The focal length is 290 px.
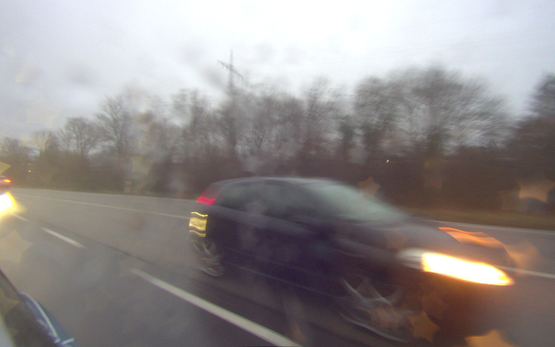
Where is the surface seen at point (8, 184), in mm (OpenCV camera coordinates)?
(-31767, 1433, 34664)

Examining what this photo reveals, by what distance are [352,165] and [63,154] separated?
50745 mm

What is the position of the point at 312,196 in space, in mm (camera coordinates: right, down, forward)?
(612, 362, 4553)

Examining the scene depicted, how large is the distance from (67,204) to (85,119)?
64.1 metres

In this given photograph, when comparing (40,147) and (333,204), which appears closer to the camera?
(333,204)

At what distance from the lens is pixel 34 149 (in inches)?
2874

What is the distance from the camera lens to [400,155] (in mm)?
16322

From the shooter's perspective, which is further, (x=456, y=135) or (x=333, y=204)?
(x=456, y=135)

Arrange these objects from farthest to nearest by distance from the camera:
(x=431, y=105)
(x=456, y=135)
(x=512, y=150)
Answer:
(x=431, y=105) → (x=456, y=135) → (x=512, y=150)

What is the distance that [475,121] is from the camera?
15993mm

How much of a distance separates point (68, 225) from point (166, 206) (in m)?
5.26

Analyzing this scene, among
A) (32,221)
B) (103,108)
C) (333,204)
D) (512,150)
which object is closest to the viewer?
(333,204)

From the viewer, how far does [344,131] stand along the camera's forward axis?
27410mm

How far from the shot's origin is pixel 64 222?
31.0ft

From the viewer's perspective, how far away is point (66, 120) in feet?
226

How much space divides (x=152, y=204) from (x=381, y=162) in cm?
1322

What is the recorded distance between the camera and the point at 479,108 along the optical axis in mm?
15982

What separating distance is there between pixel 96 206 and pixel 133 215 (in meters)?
4.78

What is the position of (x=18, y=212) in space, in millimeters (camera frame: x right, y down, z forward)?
(-11354, 1716, 12832)

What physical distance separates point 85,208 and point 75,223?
476cm

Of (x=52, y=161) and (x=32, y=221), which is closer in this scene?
(x=32, y=221)

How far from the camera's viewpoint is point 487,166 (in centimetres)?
1284

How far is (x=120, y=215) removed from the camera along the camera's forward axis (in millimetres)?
10945
